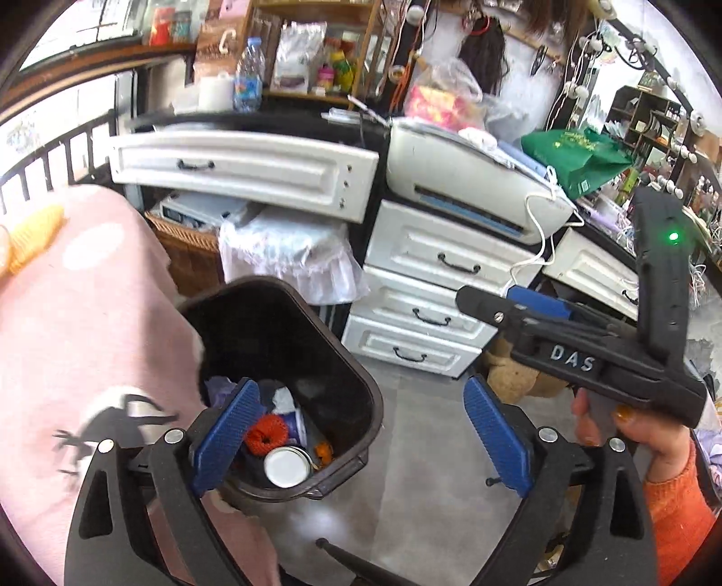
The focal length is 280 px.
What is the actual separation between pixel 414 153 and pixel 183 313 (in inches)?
18.30

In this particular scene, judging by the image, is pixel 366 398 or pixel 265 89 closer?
pixel 366 398

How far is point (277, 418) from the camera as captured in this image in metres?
0.462

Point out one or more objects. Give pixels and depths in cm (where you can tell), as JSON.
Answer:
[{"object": "orange mesh ball", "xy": [267, 434]}, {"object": "white round lid", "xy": [287, 465], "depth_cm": 33.4}, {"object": "dark bin", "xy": [361, 396], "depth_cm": 34.1}]

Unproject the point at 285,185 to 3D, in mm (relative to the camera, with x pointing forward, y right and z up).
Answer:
(511, -155, 237)

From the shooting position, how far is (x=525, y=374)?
834 millimetres

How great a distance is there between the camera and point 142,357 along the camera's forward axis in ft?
0.381

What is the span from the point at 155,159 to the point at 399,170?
1.934ft

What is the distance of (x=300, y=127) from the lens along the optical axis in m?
0.473

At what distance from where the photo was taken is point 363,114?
0.533 m

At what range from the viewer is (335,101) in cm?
55.3

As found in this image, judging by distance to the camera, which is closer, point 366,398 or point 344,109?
point 366,398

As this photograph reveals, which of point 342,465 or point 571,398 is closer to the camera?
point 342,465

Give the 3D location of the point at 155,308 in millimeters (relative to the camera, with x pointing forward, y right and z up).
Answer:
(148, -138, -4)

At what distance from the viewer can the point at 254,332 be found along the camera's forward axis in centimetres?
46.1

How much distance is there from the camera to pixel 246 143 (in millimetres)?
445

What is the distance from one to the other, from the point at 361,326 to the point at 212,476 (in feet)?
2.464

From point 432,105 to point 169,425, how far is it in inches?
25.51
